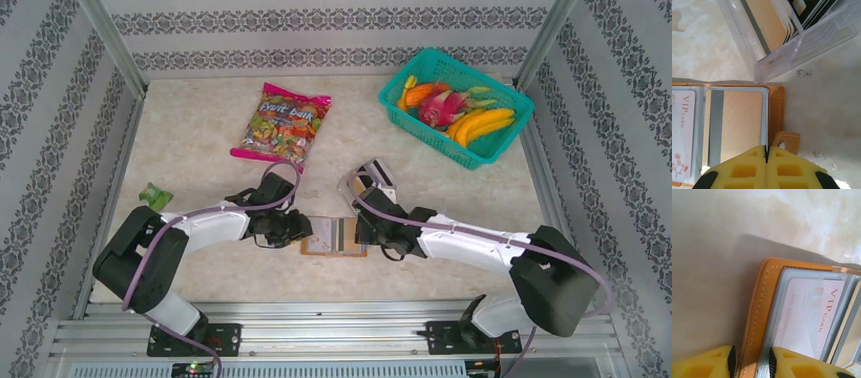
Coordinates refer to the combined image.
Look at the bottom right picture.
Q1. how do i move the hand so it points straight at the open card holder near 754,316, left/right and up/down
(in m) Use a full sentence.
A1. The alignment correction needed for the open card holder near 754,316 in the gripper's frame is 0.001 m to the right and 0.025 m up.

